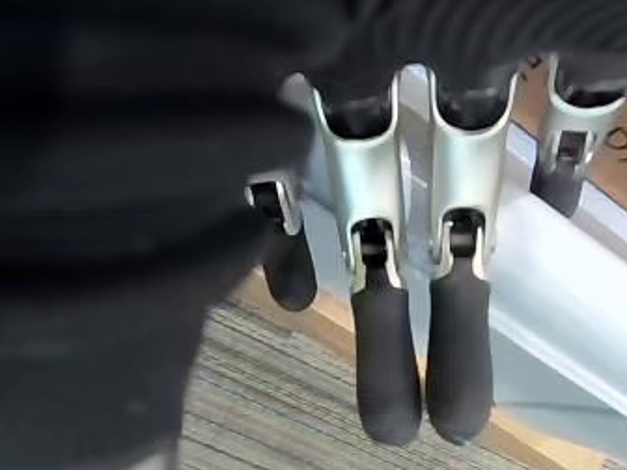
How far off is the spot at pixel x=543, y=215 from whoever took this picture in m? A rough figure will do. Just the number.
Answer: 0.13
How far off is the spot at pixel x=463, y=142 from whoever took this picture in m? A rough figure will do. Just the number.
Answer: 0.11
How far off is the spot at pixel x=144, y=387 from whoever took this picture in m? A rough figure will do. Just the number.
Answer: 0.06
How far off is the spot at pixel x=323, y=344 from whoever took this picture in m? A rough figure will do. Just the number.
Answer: 0.57
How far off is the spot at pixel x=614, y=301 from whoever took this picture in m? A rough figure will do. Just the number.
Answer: 0.13
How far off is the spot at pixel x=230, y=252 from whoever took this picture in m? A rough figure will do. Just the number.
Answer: 0.07
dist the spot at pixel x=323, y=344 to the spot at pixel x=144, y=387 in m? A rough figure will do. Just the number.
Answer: 0.52
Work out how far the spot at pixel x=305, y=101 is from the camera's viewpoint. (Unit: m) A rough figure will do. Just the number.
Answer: 0.09
